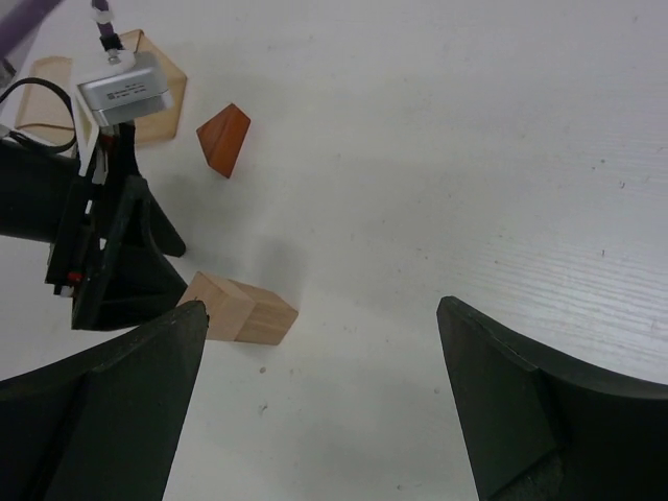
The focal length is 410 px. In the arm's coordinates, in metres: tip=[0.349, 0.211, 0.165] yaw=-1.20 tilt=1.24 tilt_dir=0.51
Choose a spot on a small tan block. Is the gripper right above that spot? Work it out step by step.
Small tan block: pixel (246, 313)
Spot straight below the gripper: (412, 347)
Gap right in the image ~ -0.088 m
Gap up in the image ~ 0.019 m
Image right, in the arm's axes = (cos(yaw), sin(yaw)) = (cos(-1.20), sin(-1.20)) = (0.362, -0.932)
Image up, in the arm's axes = (-sin(yaw), cos(yaw)) = (0.932, 0.362)
Move = gap right * image right + gap up * image up = -0.088 * (0.362, -0.932) + 0.019 * (0.932, 0.362) = (-0.014, 0.089) m
Goal = tip + move = (0.349, 0.211) + (-0.014, 0.089) = (0.335, 0.300) m
Distance to move = sqrt((-0.014)**2 + 0.089**2) = 0.090 m
Lined up (within 0.02 m)? 0.090 >= 0.02, so no
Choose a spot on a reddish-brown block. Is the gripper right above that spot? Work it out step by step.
Reddish-brown block: pixel (221, 136)
Spot straight below the gripper: (412, 347)
Gap right in the image ~ -0.143 m
Gap up in the image ~ 0.182 m
Image right, in the arm's axes = (cos(yaw), sin(yaw)) = (cos(-1.20), sin(-1.20)) = (0.362, -0.932)
Image up, in the arm's axes = (-sin(yaw), cos(yaw)) = (0.932, 0.362)
Move = gap right * image right + gap up * image up = -0.143 * (0.362, -0.932) + 0.182 * (0.932, 0.362) = (0.118, 0.199) m
Goal = tip + move = (0.349, 0.211) + (0.118, 0.199) = (0.467, 0.410) m
Distance to move = sqrt(0.118**2 + 0.199**2) = 0.231 m
Lined up (within 0.02 m)? 0.231 >= 0.02, so no
